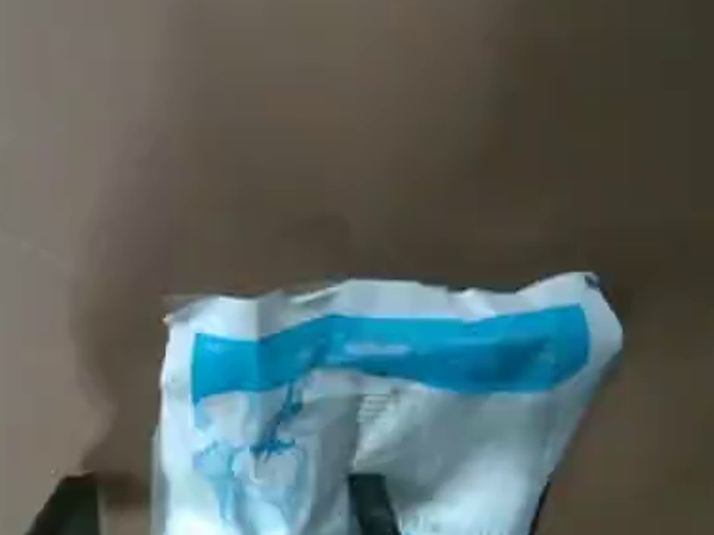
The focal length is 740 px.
Which is the closer of the two, the point at <8, 160> or the point at <577, 200>? Format: JSON
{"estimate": "point at <8, 160>"}

Which is the closer of the two, the point at <4, 353> or the point at <671, 269>? Format: JSON
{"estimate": "point at <4, 353>"}

Which is the closer of the two, the point at <669, 463> or the point at <450, 309>? Format: JSON
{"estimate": "point at <450, 309>"}

Quick one: depth of the crinkly white-and-blue packet located at <368, 450> in mm? Format: JSON
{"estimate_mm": 144}

